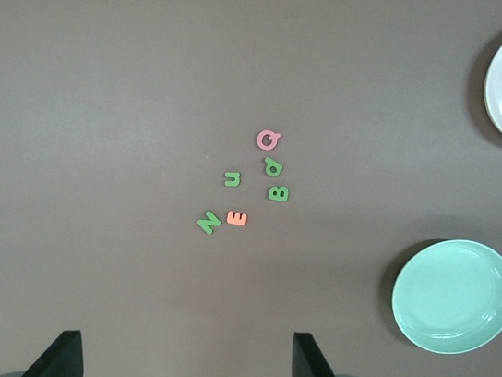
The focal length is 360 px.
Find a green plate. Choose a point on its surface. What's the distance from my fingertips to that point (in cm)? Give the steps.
Where the fingertips would meet: at (187, 352), depth ~ 16.4 cm
Green plate: at (448, 289), depth ~ 60.9 cm
Ahead = object depth - fingertip depth = 60.9 - 16.4 = 44.5 cm
Right of the fingertips ~ 42.0 cm
Down from the fingertips ~ 6.2 cm
Total distance = sqrt(ahead**2 + right**2 + down**2) = sqrt(44.5**2 + 42.0**2 + 6.2**2) = 61.5 cm
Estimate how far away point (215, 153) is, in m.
0.602
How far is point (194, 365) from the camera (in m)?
0.660
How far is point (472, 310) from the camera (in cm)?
61.2
